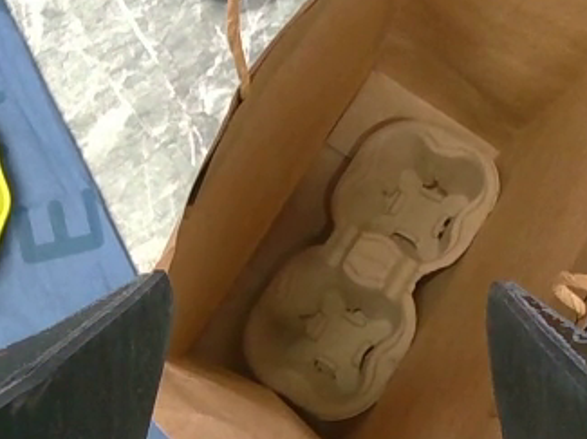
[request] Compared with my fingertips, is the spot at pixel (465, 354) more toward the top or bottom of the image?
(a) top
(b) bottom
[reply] b
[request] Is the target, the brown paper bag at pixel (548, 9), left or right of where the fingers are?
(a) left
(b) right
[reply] b
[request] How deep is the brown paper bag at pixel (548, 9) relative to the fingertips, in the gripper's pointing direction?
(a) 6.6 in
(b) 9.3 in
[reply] b
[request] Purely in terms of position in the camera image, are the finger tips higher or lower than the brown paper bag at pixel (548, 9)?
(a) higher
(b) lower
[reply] b
